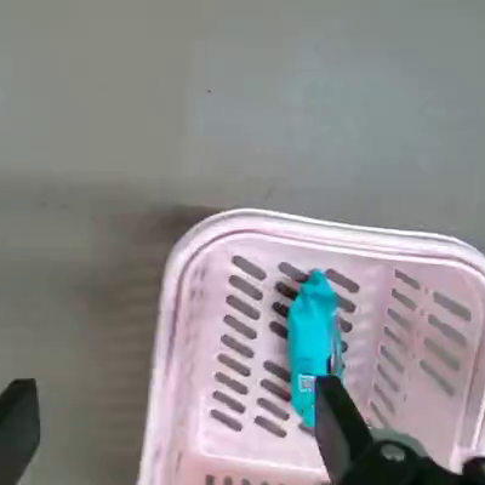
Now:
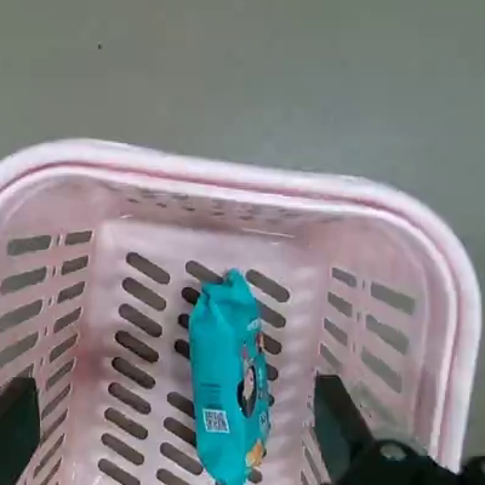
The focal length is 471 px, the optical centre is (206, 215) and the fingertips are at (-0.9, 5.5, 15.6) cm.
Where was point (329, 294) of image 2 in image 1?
[393, 289]
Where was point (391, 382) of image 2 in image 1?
[450, 364]
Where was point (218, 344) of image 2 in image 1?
[311, 330]
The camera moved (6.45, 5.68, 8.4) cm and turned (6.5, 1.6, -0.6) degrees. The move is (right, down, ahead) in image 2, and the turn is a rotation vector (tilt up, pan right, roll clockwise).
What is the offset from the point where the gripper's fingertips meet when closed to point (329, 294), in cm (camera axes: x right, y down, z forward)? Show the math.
In image 1: (393, 289)
Lens distortion: small
With the camera's turn undone = (393, 289) rotated by (-6.5, -1.6, 0.6) degrees = (381, 346)
Shift in x = 381 - 329 = 52 px
Pixels from centre = 381 - 206 = 175 px
Depth = (focal length · move right - pixels from centre · move ahead) / shift = (471 · 6.45 - 175 · 8.4) / 52 = (3037.95 - 1470) / 52 = 1567.95 / 52 = 30.2 cm
Right of the camera = (x - centre x) · depth / focal length = (329 - 206) · 30.2 / 471 = 7.9 cm
Down from the camera = (y - centre y) · depth / focal length = (294 - 215) · 30.2 / 471 = 5.1 cm
Offset = (right, down, depth) - fingertips = (7.9, 5.1, 30.2) - (-0.9, 5.5, 15.6) = (8.8, -0.4, 14.6) cm
Is that point where the fingertips would close? no
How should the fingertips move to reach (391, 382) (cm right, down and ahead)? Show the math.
In image 1: (450, 364)
Lens distortion: small
With the camera's turn undone = (450, 364) rotated by (-6.5, -1.6, 0.6) degrees = (442, 425)
Shift in x = 442 - 391 = 51 px
Pixels from centre = 442 - 206 = 236 px
Depth = (focal length · move right - pixels from centre · move ahead) / shift = (471 · 6.45 - 236 · 8.4) / 51 = (3037.95 - 1982.4) / 51 = 1055.55 / 51 = 20.7 cm
Right of the camera = (x - centre x) · depth / focal length = (391 - 206) · 20.7 / 471 = 8.1 cm
Down from the camera = (y - centre y) · depth / focal length = (382 - 215) · 20.7 / 471 = 7.3 cm
Offset = (right, down, depth) - fingertips = (8.1, 7.3, 20.7) - (-0.9, 5.5, 15.6) = (9.0, 1.8, 5.1) cm
Is that point where the fingertips would close? no
